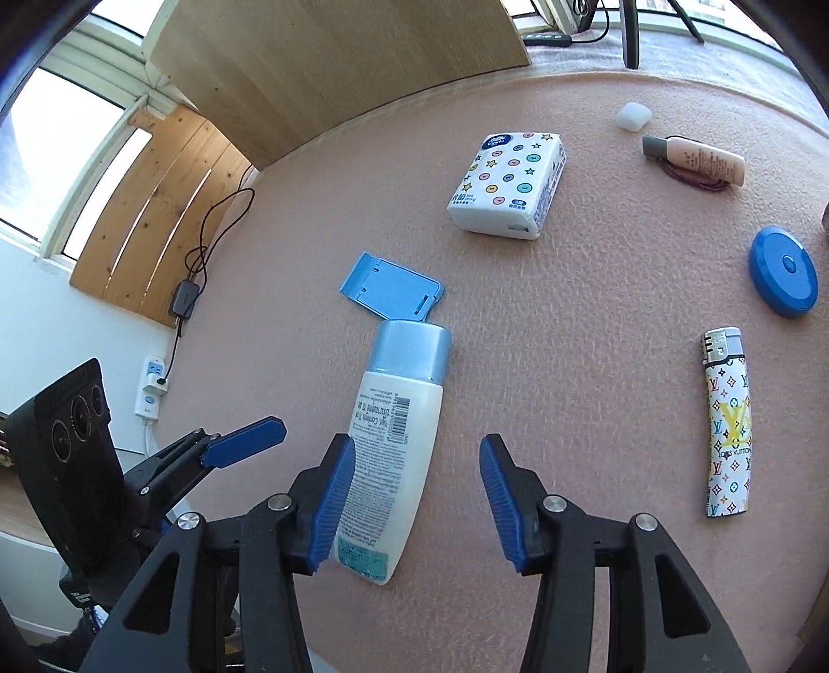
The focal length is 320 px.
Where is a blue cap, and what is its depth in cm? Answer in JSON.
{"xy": [410, 349], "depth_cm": 15.7}
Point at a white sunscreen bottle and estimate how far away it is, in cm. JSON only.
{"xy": [392, 428], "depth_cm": 14.9}
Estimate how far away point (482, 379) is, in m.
0.161
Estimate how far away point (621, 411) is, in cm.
12.0
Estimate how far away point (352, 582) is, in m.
0.164
